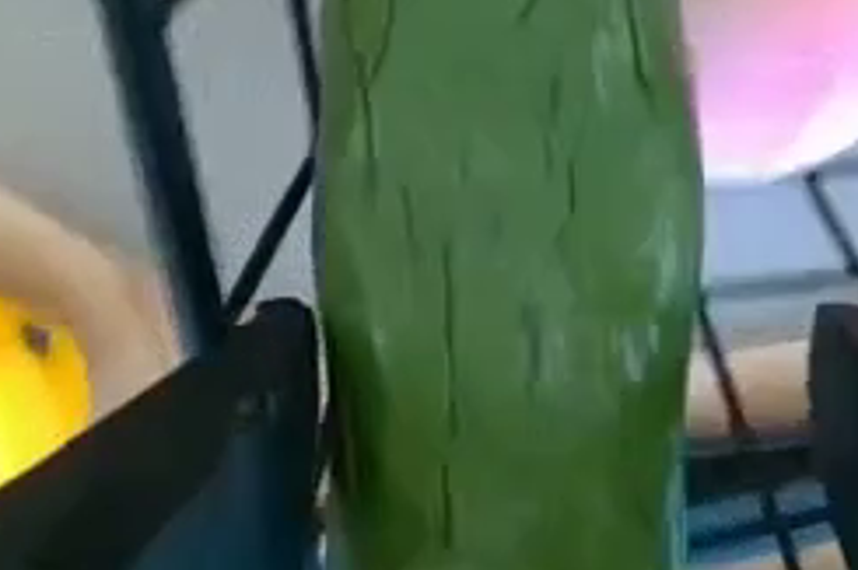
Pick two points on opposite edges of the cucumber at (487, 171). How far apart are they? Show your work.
Actual size ≈ 3.3 cm
Opposite edges: (320, 171), (698, 171)
Size in pixels = 698 - 320 = 378 px
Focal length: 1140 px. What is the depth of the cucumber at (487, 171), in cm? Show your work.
Depth = focal length · actual size / size in pixels = 1140 · 3.3 / 378 = 10.0 cm
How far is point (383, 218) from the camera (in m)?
0.097
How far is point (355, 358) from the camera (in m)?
0.098
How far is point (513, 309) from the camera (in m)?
0.095
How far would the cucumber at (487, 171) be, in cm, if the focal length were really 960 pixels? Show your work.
Depth = focal length · actual size / size in pixels = 960 · 3.3 / 378 = 8.4 cm
